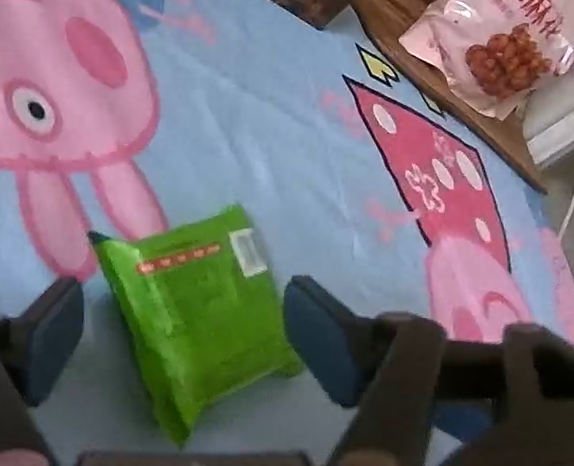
Query: Find the green snack packet. Give the pixel, then the depth in m.
Result: <196, 310>, 0.17 metres
Query: Please tell me the depth of the pink snack bag as seen from the camera. A rough figure will do. Tell me briefly.
Result: Roughly 0.50 metres.
Query: From this vantage point, how far off is pixel <246, 245>? A rough figure will do. Tell me briefly.
Result: Its depth is about 0.20 metres.
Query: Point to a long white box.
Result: I don't see any long white box in this image.
